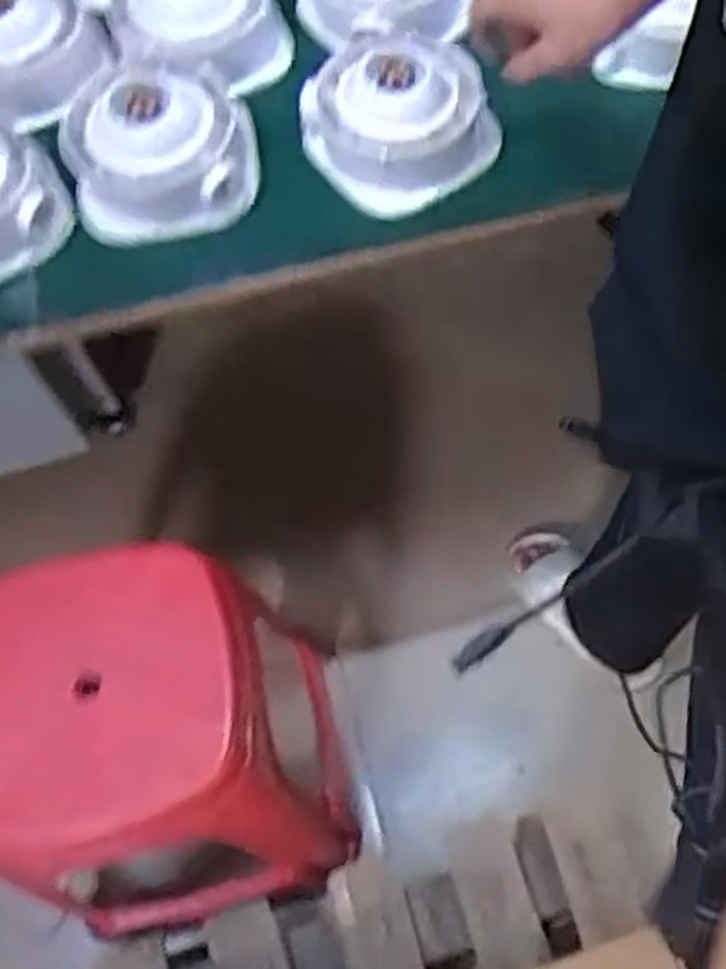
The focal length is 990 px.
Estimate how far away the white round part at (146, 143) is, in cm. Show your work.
Edges: (60, 153), (259, 153)
Physical span ≈ 15.2 cm
Span in the image = 259 - 60 = 199 px
Distance from the camera = focal length * physical span / span in the image = 990 * 15.2 / 199 = 75.6 cm
